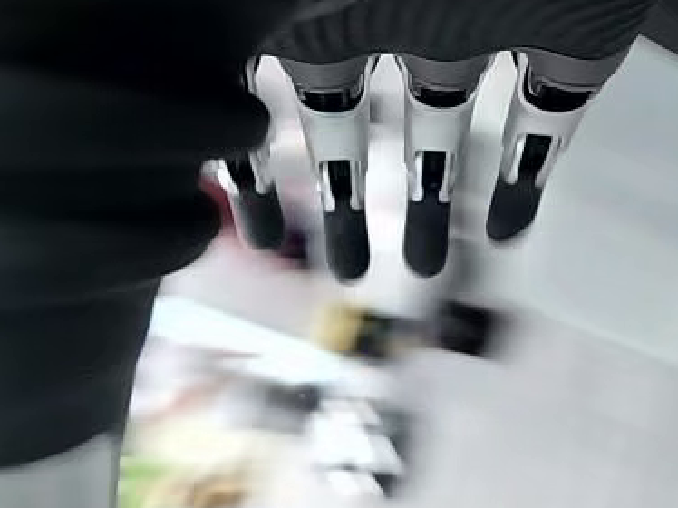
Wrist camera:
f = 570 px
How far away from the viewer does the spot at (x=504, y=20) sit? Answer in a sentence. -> The z-distance from the camera to the spot at (x=504, y=20) is 8.4 centimeters.
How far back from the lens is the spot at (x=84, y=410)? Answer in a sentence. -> Along the camera's viewing axis, the spot at (x=84, y=410) is 8.9 centimeters out.
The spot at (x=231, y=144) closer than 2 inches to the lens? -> No.
